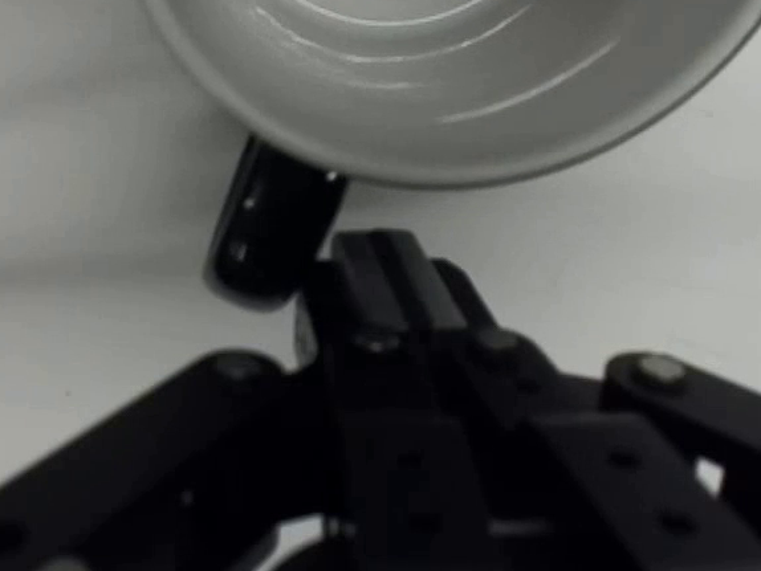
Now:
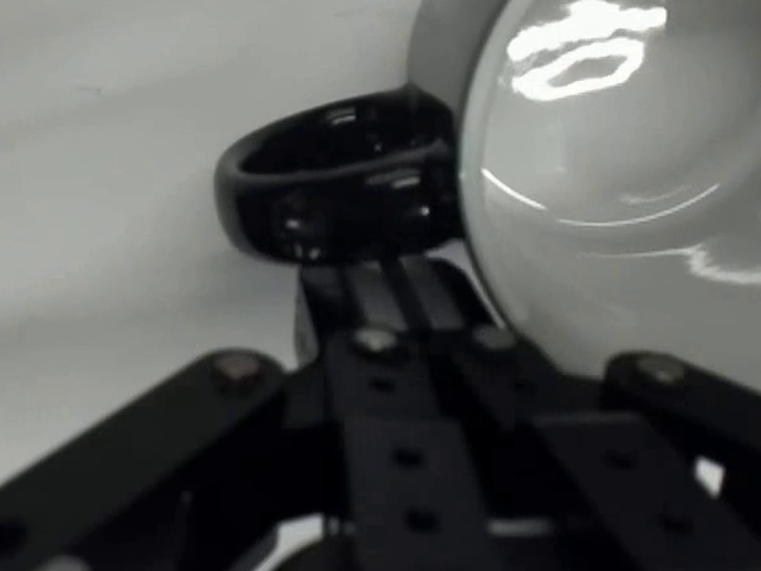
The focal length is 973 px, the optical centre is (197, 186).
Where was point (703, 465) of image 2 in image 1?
on the gripper
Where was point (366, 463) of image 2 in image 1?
on the gripper
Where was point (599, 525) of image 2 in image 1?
on the gripper
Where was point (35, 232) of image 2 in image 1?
out of view
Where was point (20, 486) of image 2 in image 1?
on the gripper
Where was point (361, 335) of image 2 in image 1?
on the gripper
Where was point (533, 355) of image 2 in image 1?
on the gripper
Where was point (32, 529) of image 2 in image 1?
on the gripper
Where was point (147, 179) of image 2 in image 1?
out of view
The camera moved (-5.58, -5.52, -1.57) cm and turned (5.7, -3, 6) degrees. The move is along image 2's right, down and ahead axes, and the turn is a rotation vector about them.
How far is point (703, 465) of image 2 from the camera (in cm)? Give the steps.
In image 1: it moves with the camera, so can't triangulate
Depth ~ 11.5 cm
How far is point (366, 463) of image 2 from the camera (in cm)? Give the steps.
In image 1: it moves with the camera, so can't triangulate
Depth ~ 9.8 cm
